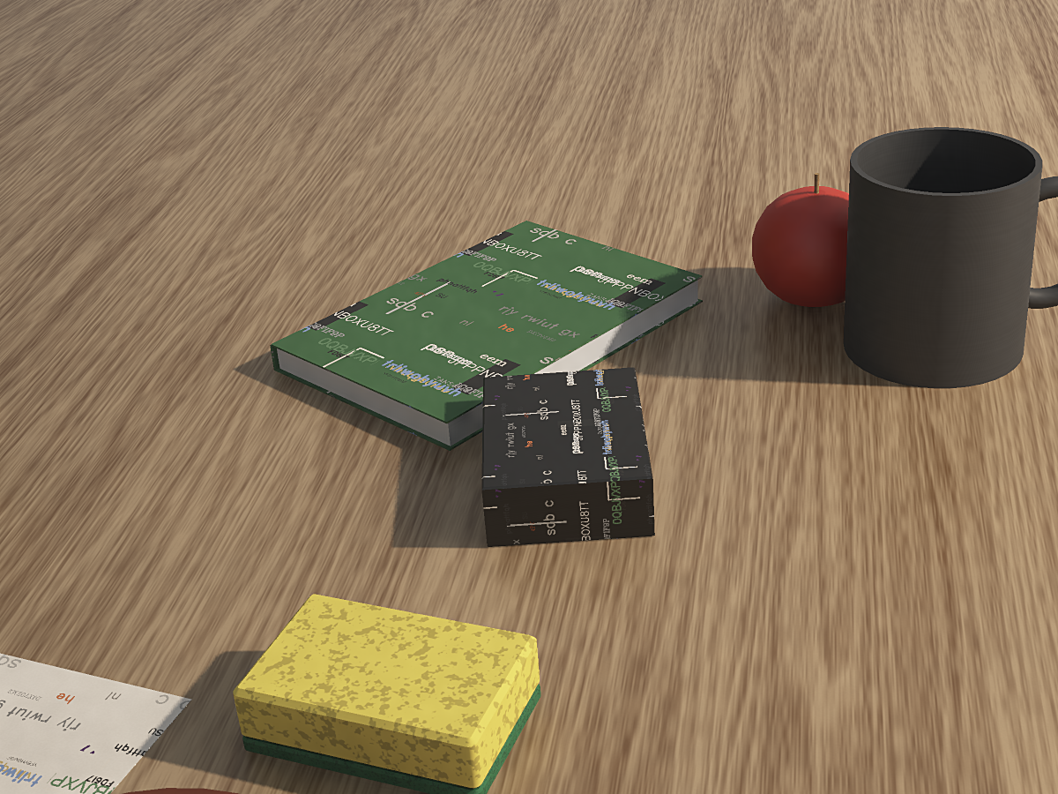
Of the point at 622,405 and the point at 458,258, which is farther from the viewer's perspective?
the point at 458,258

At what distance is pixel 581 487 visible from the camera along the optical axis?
626 mm

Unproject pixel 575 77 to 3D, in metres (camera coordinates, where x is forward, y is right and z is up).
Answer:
(1.158, 0.034, 0.237)

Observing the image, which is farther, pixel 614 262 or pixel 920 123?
pixel 920 123

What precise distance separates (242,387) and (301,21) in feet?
2.13

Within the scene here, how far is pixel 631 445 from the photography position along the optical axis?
25.43 inches

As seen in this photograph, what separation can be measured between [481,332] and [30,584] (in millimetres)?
251

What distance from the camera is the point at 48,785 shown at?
1.755ft

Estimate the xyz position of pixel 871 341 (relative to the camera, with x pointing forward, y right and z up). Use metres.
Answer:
(0.735, 0.161, 0.026)

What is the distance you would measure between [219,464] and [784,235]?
0.30 m

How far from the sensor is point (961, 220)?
68.5 centimetres

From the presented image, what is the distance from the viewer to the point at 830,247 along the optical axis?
77.0 cm

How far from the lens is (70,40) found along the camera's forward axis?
133.5cm

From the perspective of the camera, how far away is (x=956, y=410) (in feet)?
2.33

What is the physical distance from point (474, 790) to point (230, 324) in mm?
393

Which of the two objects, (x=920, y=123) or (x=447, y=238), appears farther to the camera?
(x=920, y=123)

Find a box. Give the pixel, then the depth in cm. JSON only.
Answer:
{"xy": [565, 458], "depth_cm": 64.1}

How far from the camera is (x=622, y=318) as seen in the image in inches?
30.60
